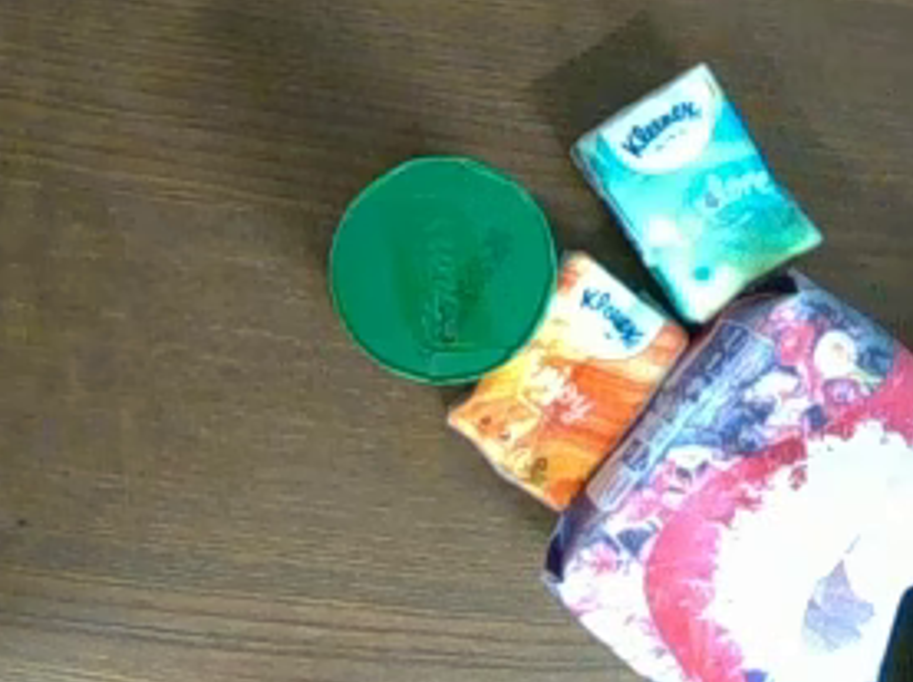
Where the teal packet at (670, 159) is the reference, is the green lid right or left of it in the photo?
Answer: Left.
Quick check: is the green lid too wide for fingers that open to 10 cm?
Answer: Nope.
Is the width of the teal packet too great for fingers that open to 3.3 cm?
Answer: Yep.
